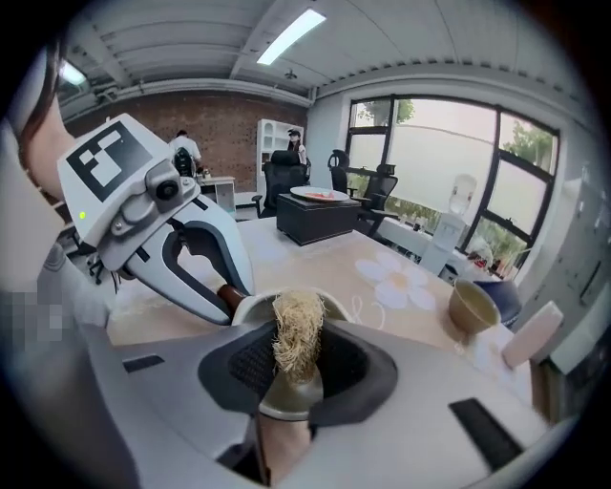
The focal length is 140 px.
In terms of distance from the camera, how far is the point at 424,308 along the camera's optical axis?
19.1cm

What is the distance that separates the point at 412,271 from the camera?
282 millimetres

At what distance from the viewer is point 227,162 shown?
243.7 centimetres

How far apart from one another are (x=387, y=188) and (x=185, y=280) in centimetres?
235.6

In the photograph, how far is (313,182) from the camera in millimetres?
3243

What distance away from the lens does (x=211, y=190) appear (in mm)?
2317

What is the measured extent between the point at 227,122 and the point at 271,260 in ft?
10.745

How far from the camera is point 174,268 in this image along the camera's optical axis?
8.6 cm

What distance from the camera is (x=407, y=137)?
5.480 ft

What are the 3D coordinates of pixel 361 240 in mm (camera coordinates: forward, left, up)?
(394, -171, 20)

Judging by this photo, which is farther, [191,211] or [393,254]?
[393,254]

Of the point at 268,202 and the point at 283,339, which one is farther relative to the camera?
the point at 268,202

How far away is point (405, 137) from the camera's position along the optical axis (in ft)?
5.559

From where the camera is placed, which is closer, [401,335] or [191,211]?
[191,211]

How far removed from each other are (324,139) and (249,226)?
3251mm

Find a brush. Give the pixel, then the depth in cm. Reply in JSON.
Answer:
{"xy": [297, 334], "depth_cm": 8.3}

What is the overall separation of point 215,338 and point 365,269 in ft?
0.905

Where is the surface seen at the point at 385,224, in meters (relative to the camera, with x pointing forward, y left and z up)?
(2.167, -1.379, 0.370)
